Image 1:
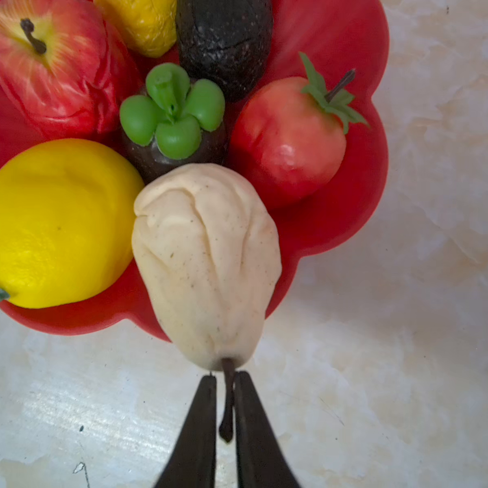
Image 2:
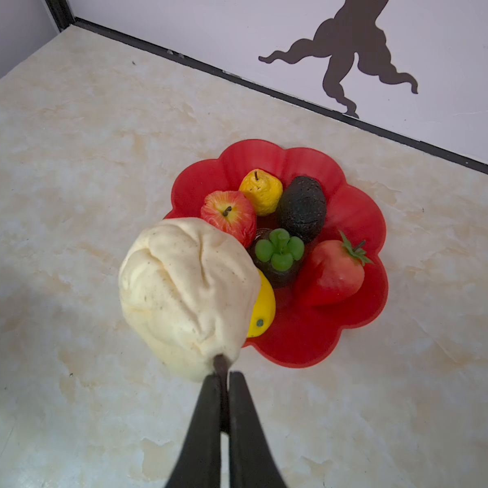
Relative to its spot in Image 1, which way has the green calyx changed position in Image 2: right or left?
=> right
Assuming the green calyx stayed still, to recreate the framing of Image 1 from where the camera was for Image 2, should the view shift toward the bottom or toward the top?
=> toward the bottom
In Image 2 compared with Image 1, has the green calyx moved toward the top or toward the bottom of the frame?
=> toward the bottom
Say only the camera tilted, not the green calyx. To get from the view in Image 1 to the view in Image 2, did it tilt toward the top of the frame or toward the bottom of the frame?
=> toward the top of the frame
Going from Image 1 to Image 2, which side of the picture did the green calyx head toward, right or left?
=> right
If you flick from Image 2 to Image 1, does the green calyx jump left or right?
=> left
